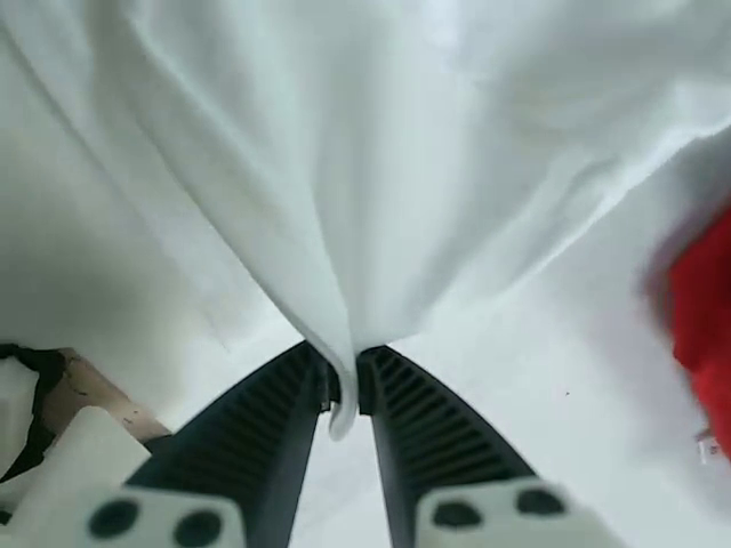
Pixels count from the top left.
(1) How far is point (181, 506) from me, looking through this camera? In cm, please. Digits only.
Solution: 7.5
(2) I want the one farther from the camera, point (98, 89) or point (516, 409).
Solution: point (516, 409)
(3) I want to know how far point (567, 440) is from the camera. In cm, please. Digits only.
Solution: 19.3
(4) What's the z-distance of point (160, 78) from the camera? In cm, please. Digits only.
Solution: 12.9
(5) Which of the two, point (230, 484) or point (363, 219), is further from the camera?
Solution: point (363, 219)
